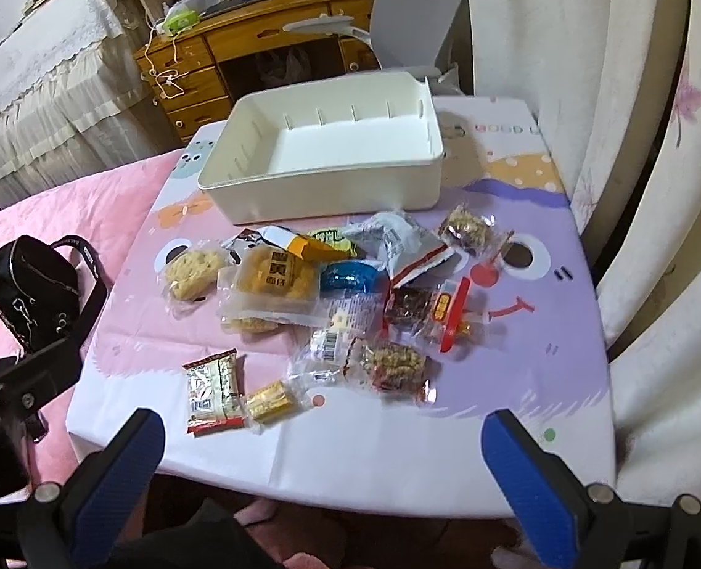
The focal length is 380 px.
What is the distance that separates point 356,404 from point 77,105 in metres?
1.750

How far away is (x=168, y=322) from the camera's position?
44.2 cm

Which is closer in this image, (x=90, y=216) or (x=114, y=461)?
(x=114, y=461)

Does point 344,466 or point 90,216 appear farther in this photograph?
point 90,216

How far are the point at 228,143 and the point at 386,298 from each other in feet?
1.148

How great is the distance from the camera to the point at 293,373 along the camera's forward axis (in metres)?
0.376

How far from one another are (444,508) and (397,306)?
0.200 meters

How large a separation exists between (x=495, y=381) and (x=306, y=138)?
47.9cm

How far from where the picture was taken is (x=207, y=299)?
45.1 centimetres

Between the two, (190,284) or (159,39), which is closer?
(190,284)

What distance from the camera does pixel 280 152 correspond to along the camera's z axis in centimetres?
59.2

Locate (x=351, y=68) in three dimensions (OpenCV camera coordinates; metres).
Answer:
(0.015, -0.812, 1.252)

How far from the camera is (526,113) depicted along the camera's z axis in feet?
1.840

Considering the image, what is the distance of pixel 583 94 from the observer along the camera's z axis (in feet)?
1.095

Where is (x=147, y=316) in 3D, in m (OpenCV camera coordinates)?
(-0.273, 0.041, 0.455)

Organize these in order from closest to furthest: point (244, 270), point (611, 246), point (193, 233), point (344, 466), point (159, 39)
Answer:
1. point (344, 466)
2. point (244, 270)
3. point (611, 246)
4. point (193, 233)
5. point (159, 39)

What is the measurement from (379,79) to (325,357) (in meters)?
0.444

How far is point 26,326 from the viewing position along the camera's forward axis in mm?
555

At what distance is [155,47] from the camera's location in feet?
3.728

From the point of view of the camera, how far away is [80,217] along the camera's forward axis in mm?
857

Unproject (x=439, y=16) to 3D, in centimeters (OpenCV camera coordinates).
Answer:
(21.1, -60.1, 67.6)

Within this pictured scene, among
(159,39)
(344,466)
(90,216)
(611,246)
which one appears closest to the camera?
(344,466)

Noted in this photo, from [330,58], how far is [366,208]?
147.5cm
